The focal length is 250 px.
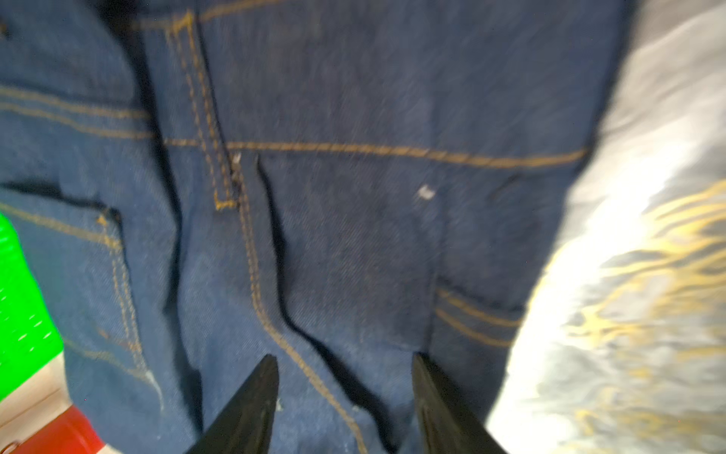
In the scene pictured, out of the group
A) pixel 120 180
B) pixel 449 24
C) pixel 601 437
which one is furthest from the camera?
pixel 120 180

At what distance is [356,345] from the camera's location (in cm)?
9.8

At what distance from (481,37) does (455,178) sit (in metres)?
0.031

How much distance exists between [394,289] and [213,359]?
4.03 inches

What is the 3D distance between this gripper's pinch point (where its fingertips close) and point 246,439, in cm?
3.9

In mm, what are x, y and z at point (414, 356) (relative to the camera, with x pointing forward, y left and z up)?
(91, -25, -45)

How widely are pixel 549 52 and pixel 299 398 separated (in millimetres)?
144

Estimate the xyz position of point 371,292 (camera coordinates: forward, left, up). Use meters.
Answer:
(0.091, -0.009, -0.023)

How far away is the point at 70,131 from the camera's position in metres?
0.099

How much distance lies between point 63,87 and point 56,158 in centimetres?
3.3

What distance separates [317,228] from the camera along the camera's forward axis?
9.0cm

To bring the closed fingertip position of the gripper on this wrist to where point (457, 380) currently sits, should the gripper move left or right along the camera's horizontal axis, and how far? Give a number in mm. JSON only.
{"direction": "right", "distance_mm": 39}

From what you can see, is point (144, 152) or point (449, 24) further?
point (144, 152)

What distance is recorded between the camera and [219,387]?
13.5 centimetres

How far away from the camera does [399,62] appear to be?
2.58 inches

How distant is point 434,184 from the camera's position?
2.87 inches

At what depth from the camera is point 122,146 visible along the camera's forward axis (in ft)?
0.314

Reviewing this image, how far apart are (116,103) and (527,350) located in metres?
0.162

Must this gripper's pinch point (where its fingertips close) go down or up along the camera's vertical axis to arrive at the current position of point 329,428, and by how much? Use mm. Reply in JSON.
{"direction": "down", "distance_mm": 39}

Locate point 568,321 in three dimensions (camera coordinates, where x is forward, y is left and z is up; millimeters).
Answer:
(74, -66, -27)

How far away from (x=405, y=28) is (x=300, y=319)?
98 millimetres

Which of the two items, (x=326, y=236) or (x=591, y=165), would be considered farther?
(x=326, y=236)

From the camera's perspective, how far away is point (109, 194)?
10.8cm

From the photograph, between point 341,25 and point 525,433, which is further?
point 525,433

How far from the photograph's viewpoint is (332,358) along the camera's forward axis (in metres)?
0.103

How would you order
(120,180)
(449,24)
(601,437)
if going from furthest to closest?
(120,180) > (601,437) > (449,24)

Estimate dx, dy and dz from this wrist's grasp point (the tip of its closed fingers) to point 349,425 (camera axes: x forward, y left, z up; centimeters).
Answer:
(1.9, -0.3, -3.4)
